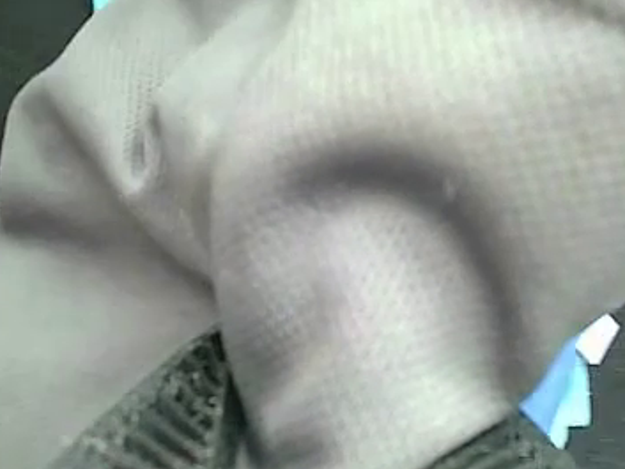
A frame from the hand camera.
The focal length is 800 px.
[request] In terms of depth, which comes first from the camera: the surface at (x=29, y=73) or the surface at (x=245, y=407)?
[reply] The surface at (x=245, y=407) is in front.
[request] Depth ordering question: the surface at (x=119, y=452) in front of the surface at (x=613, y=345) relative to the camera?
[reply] yes
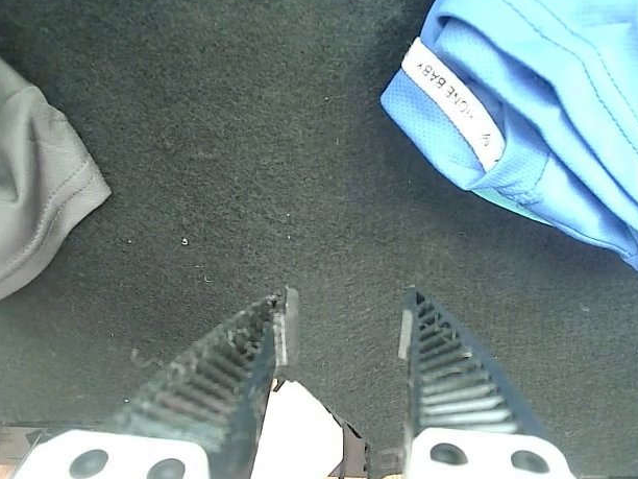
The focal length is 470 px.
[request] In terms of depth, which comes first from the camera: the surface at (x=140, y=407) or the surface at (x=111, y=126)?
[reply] The surface at (x=140, y=407) is in front.
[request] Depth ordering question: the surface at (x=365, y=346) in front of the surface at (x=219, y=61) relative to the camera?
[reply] no
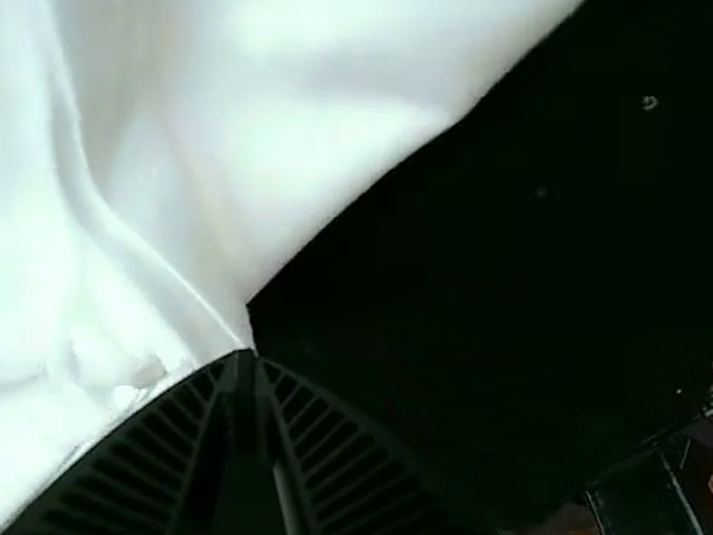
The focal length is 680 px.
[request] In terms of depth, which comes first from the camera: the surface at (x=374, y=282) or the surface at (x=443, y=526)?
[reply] The surface at (x=443, y=526) is in front.
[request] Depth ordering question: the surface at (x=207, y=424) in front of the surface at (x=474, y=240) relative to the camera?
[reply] yes
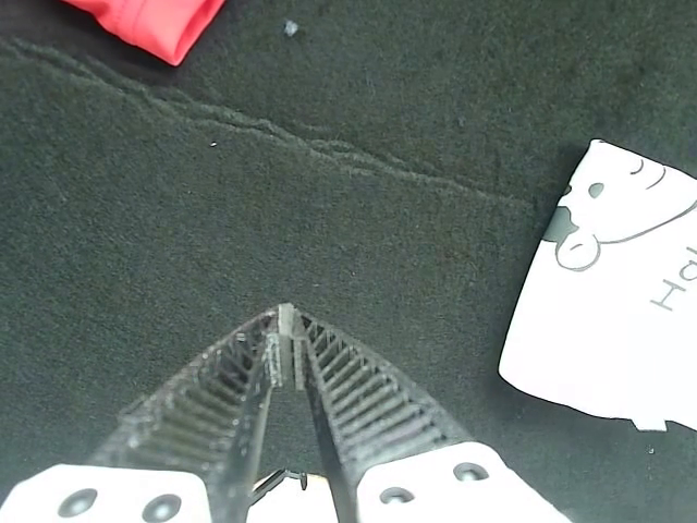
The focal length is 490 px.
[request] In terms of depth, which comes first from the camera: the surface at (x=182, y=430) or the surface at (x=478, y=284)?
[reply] The surface at (x=182, y=430) is in front.
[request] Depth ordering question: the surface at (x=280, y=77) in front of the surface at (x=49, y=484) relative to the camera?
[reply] no
